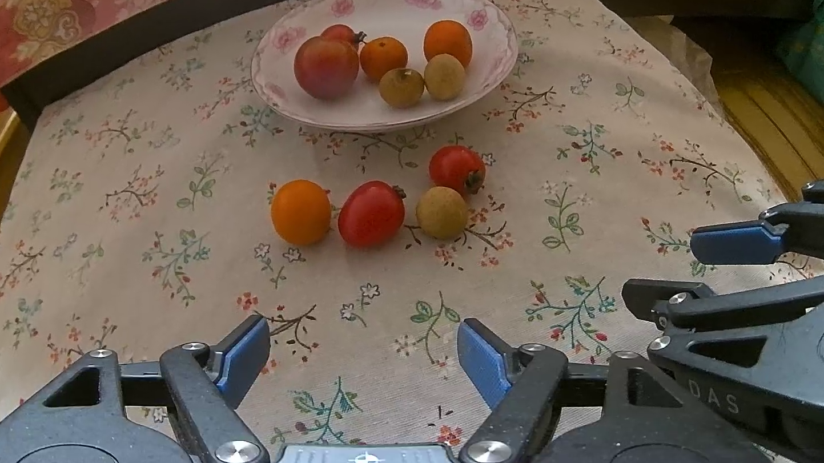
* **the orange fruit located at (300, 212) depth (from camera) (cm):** 20.9
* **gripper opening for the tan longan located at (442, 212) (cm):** 2.7
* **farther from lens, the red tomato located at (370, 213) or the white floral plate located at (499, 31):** white floral plate
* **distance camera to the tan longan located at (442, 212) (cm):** 20.6
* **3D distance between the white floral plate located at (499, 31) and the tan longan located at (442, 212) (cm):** 15.2
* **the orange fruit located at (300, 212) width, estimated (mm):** 31
